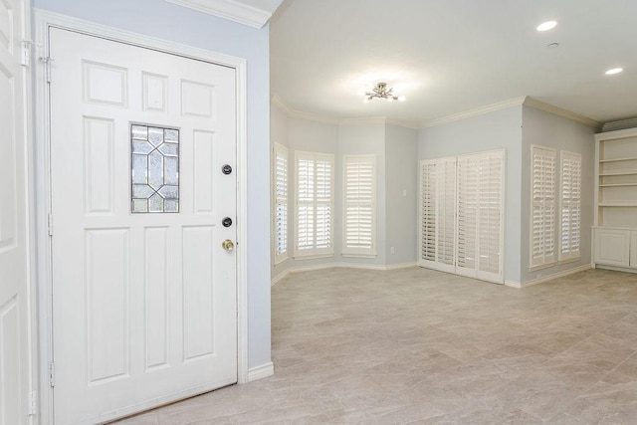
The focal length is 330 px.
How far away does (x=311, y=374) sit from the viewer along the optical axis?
2361 millimetres

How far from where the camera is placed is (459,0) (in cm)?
249

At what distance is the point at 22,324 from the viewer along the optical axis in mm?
1472

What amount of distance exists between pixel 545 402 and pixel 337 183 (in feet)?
15.1

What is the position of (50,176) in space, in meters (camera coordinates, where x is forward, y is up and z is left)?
(1.68, 0.18, 1.37)

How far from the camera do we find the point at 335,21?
9.16ft

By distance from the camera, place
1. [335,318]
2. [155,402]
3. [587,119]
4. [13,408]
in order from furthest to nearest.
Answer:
[587,119], [335,318], [155,402], [13,408]

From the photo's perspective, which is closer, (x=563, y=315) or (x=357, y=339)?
(x=357, y=339)

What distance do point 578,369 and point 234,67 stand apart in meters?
3.28

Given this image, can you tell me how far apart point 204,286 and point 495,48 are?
3.44 meters

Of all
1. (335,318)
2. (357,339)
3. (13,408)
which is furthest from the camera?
(335,318)

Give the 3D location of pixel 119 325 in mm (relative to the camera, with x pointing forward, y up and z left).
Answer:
(1859, -643, 1125)

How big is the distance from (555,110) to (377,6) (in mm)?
4199

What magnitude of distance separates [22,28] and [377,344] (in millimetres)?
3046

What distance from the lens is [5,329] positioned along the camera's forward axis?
4.24 feet

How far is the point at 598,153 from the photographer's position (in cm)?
604

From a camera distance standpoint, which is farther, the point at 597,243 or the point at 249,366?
the point at 597,243

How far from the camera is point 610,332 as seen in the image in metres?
3.13

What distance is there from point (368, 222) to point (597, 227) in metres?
4.19

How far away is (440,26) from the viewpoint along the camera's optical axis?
2.85 metres

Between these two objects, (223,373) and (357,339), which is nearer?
(223,373)

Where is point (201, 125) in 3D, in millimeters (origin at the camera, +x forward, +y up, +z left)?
(2057, 543, 733)

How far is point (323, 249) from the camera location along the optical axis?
6.02 metres
